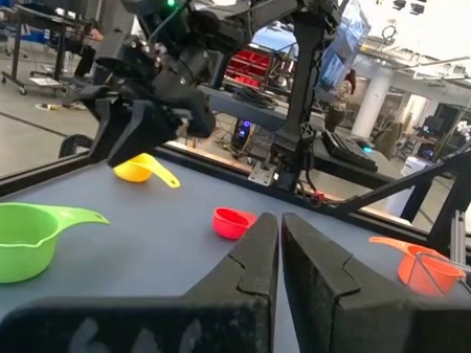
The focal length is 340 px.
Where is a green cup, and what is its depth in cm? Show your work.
Location: (7, 233)
Edges: (29, 204), (29, 278)
Span in the image = 278 - 204 = 74 px
Actual span: about 7.6 cm
Depth = focal length * actual span / span in the image = 340 * 7.6 / 74 = 34.9 cm
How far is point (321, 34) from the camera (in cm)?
61.9
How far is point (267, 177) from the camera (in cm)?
82.4
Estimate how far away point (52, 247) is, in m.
0.34
